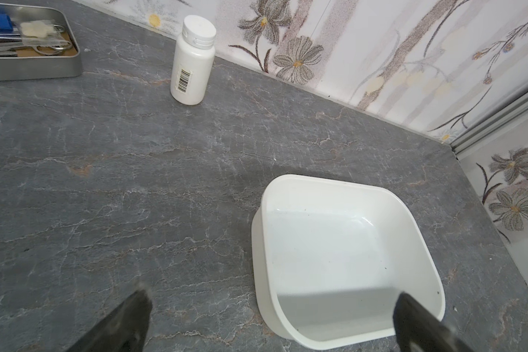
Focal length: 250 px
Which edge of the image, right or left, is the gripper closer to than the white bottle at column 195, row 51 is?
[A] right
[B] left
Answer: A
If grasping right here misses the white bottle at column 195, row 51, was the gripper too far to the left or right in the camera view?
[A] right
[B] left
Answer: A
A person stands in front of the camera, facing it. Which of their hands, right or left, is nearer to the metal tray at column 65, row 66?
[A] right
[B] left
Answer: A
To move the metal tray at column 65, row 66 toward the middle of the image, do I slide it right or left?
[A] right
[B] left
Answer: A
